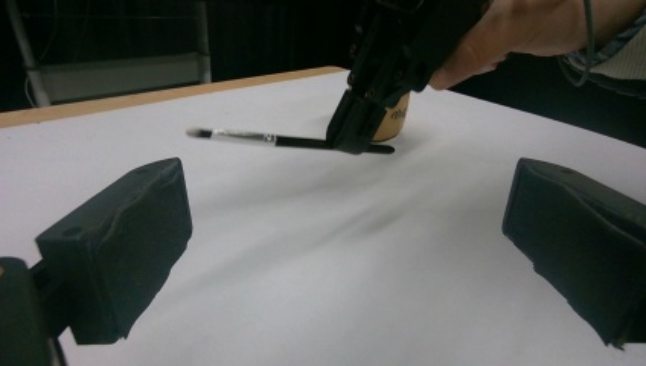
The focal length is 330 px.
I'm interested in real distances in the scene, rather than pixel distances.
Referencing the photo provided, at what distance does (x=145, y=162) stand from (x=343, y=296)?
0.219 m

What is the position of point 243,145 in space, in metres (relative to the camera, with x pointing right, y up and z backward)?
(-0.085, 0.040, -0.350)

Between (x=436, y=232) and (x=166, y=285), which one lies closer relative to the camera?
(x=166, y=285)

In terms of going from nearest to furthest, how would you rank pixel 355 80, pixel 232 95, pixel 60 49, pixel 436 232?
pixel 355 80 → pixel 436 232 → pixel 232 95 → pixel 60 49

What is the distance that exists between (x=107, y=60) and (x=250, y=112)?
5.125 feet

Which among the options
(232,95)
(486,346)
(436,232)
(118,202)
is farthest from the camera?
(232,95)

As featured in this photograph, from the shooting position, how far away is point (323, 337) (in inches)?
6.84

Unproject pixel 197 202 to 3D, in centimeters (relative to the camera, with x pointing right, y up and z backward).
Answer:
(-9.9, -1.5, -25.9)

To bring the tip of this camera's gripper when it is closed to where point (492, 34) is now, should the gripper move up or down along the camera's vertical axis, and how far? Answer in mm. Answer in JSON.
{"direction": "up", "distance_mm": 88}

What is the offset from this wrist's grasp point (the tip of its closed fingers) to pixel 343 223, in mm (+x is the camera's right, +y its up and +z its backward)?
(6, -29, -147)

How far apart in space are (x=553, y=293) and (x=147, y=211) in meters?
0.253

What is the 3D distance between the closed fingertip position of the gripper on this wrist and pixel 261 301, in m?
0.111

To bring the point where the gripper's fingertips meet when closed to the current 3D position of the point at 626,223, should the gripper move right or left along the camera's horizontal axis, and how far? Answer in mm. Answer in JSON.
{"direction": "right", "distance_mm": 45}

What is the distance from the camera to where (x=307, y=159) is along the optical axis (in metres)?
0.341

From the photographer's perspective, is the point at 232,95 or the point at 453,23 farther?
the point at 232,95

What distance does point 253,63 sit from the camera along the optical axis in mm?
2019

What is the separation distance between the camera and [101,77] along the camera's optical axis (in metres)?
1.536

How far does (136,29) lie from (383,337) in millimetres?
1879

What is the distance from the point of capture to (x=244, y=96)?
0.480m

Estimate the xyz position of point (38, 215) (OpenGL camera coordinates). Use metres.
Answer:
(-0.194, -0.022, -0.224)

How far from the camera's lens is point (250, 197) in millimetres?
273

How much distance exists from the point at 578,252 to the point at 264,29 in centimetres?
213.3

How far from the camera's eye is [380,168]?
342 mm

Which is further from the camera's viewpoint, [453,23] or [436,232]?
[436,232]

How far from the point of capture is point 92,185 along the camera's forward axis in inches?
10.28

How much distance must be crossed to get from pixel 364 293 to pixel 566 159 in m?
0.371

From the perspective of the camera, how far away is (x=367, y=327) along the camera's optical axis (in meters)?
0.182
